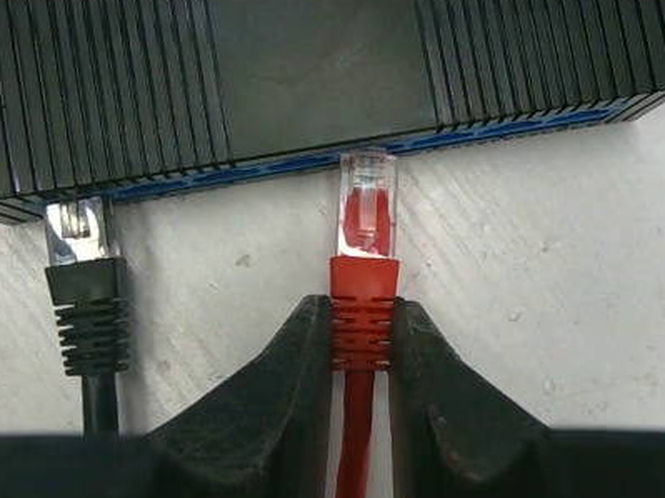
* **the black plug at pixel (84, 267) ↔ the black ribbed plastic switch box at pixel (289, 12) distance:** 2.4 inches
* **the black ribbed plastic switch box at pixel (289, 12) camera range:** 5.2 inches
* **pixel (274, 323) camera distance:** 6.2 inches
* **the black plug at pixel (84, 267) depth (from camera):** 5.5 inches
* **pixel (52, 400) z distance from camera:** 6.1 inches
